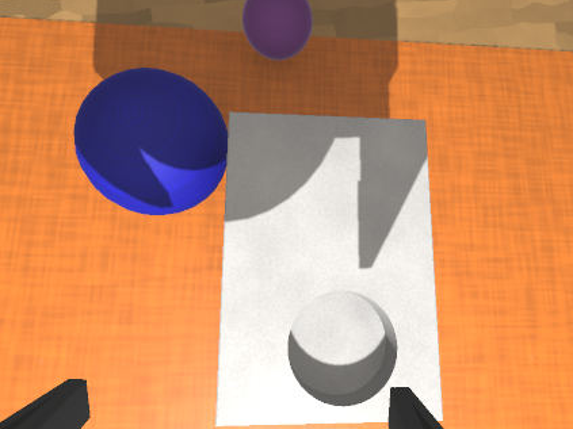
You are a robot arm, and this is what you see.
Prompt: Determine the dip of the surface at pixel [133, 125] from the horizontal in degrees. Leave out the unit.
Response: 9

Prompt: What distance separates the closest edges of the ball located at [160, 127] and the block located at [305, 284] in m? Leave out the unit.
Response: 0.006

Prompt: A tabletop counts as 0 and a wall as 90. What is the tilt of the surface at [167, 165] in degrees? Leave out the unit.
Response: 43

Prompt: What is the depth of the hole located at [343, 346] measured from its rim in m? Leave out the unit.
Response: 0.013

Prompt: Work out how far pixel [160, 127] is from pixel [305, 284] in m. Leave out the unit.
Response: 0.083

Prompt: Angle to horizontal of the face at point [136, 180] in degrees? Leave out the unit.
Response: 49

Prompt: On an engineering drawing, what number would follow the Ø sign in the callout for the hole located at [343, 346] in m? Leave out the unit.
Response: 0.037

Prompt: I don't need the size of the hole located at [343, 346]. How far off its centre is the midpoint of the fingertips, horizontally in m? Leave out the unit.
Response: 0.031

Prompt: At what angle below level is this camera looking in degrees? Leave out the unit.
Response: 78

